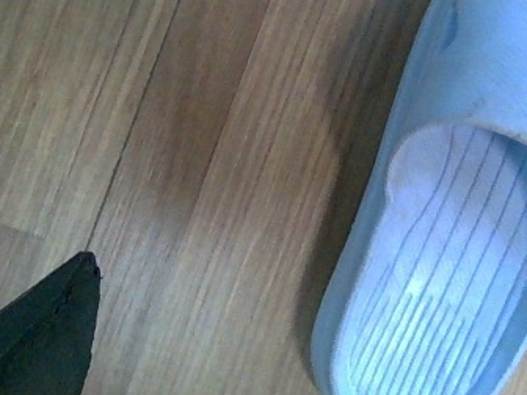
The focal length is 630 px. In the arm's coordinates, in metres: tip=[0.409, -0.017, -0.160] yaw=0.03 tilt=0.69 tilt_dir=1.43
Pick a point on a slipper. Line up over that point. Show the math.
Slipper: at (496, 160)
Where the gripper would land: (270, 247)
Error right in the picture ~ 0.092 m
Error up in the picture ~ 0.037 m
Picture right, in the arm's axes = (cos(yaw), sin(yaw)) = (cos(0.03), sin(0.03)) = (1.000, 0.030)
Picture up, in the arm's axes = (-sin(yaw), cos(yaw)) = (-0.030, 1.000)
Move = error right * picture right + error up * picture up = 0.092 * (1.000, 0.030) + 0.037 * (-0.030, 1.000) = (0.091, 0.040) m
Goal = tip + move = (0.409, -0.017) + (0.091, 0.040) = (0.500, 0.023) m
Distance to move = sqrt(0.091**2 + 0.040**2) = 0.099 m
Lined up before the move (within 0.02 m)? 0.099 >= 0.02, so no
